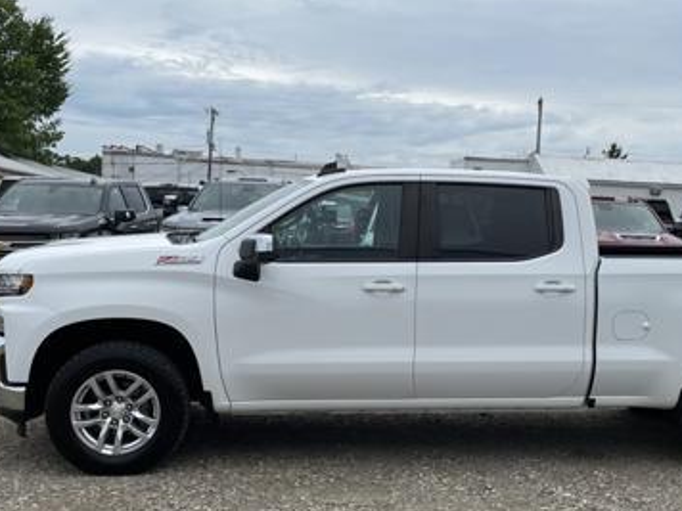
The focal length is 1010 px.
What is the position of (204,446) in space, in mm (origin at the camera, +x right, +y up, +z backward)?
(-864, -1217, -6477)

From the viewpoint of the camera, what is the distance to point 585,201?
600 centimetres

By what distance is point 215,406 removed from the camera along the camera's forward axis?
582 cm

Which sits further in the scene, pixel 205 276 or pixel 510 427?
pixel 510 427

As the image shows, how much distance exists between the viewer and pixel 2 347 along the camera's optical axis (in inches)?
229

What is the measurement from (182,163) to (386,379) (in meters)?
61.5

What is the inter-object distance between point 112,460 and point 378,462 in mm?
1555

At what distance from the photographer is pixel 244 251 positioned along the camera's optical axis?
18.5ft

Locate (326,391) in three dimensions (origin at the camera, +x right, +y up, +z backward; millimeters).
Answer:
(-80, -781, -5803)

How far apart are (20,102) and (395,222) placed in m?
58.7

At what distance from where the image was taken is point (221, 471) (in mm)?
5918

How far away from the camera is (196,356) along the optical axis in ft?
19.0

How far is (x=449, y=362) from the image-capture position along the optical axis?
19.0 ft

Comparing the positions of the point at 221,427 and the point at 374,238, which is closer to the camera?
the point at 374,238

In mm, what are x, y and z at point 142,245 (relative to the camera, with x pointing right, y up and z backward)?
(-1135, 52, -5953)

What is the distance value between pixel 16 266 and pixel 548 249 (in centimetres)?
303

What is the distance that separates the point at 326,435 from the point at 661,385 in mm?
2245

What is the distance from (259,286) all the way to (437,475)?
1519mm

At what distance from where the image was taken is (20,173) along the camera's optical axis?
148ft

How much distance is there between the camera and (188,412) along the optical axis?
5760 millimetres

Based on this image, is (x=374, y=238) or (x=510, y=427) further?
(x=510, y=427)
